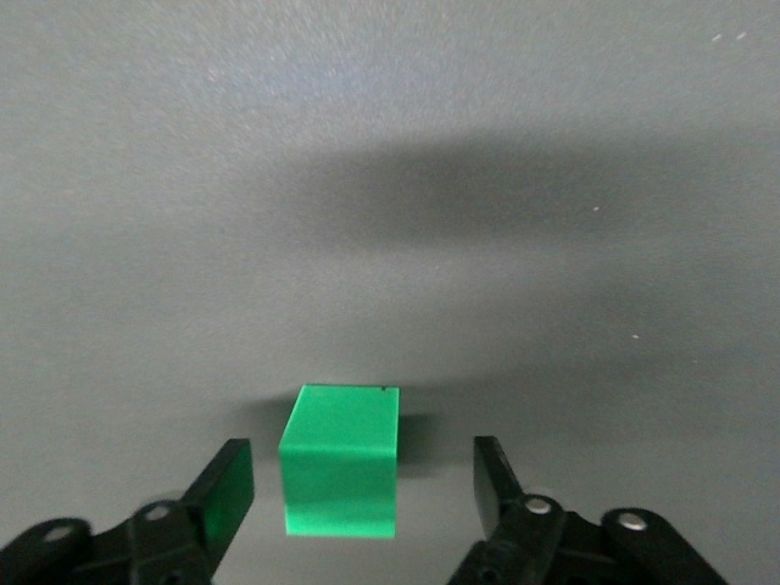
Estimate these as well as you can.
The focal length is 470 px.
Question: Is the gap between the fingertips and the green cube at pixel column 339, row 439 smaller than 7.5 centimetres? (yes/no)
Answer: yes

